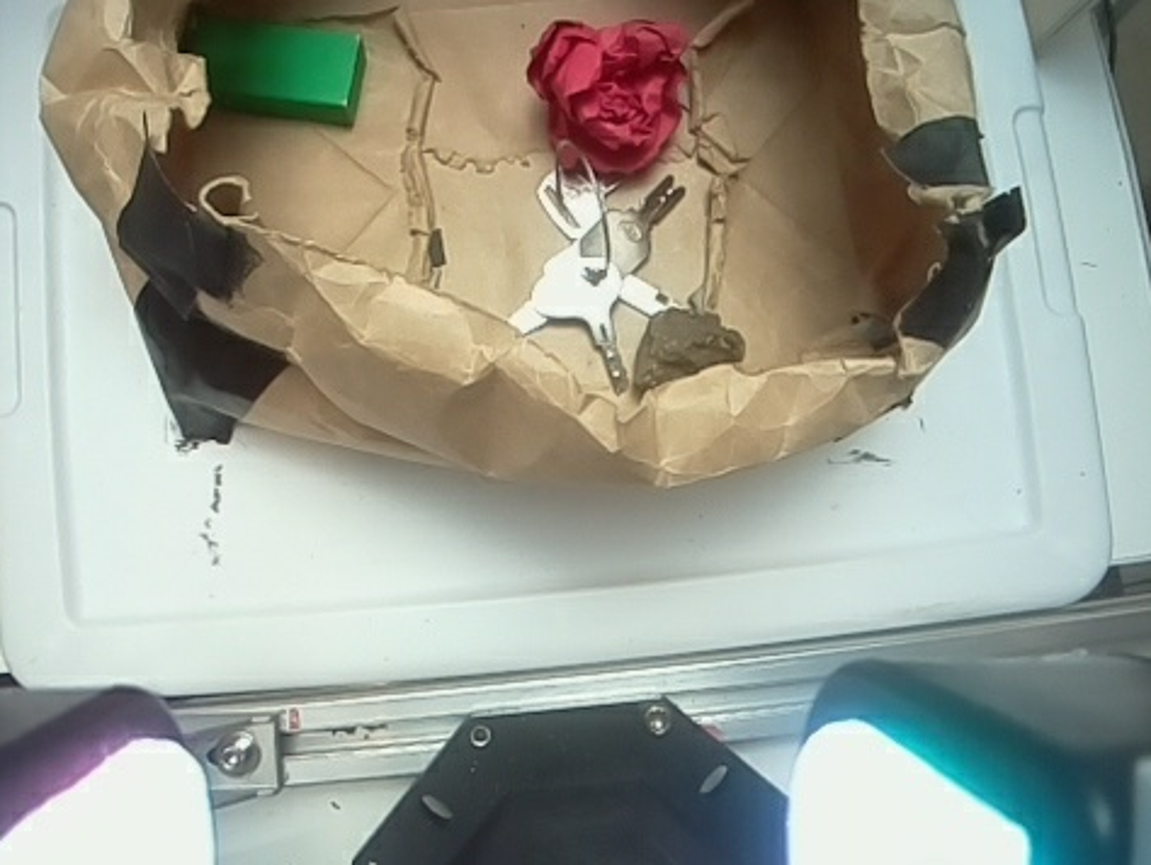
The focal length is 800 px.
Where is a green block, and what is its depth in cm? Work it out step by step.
Location: (278, 71)
Edge pixels: (266, 115), (277, 26)
Span in pixels = sqrt((277 - 266)^2 + (115 - 26)^2) = 90 px
Physical span: about 3.4 cm
Depth = focal length * physical span / span in pixels = 800 * 3.4 / 90 = 30.2 cm
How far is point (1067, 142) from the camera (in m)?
0.308
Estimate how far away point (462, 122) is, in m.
0.306
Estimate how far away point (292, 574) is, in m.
0.295
